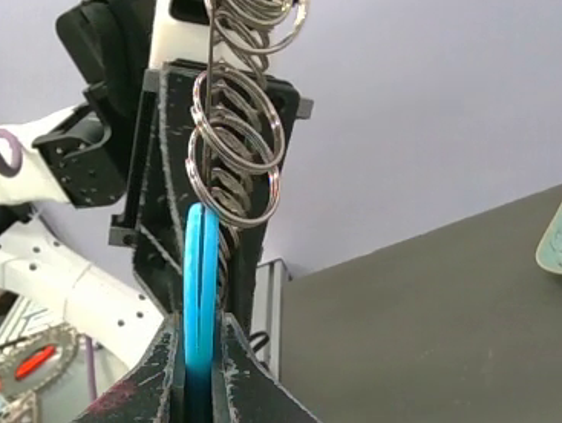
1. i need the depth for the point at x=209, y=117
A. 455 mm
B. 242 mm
B. 242 mm
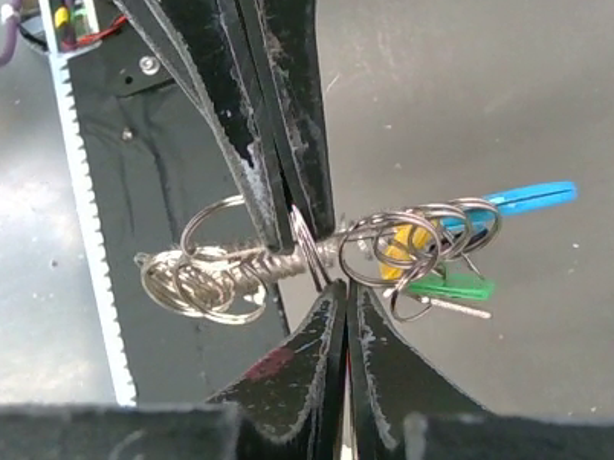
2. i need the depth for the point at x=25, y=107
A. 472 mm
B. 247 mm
A. 472 mm
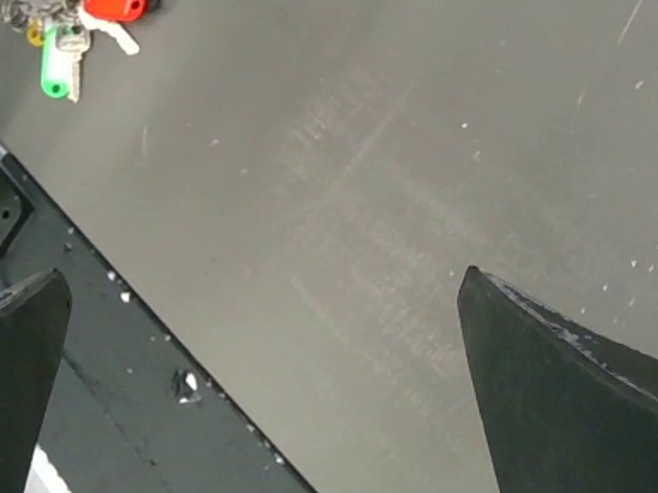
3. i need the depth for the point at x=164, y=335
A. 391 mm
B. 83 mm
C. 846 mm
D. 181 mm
A. 391 mm
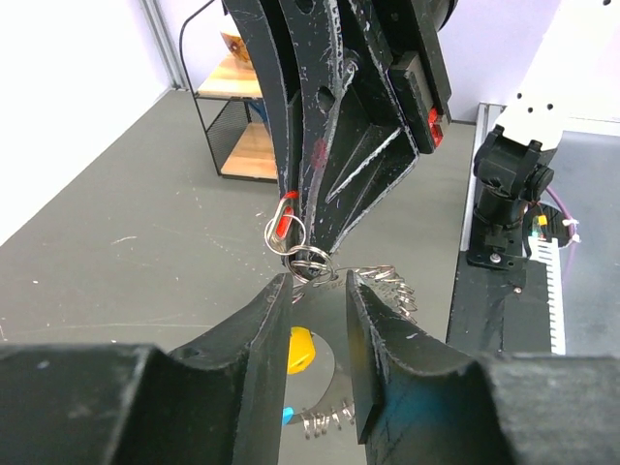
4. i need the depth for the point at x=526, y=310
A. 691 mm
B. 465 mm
B. 465 mm
